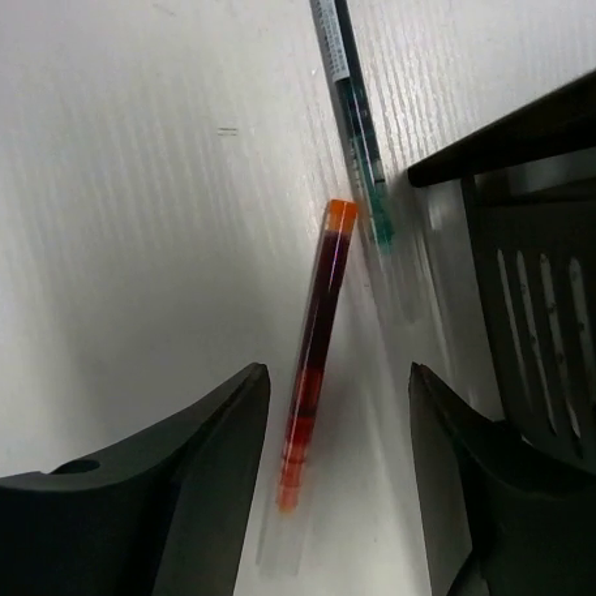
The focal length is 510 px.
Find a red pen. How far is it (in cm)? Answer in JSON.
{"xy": [330, 261], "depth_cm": 17.5}
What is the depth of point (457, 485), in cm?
7.9
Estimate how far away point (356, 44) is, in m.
0.17
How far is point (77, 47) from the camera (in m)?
0.16
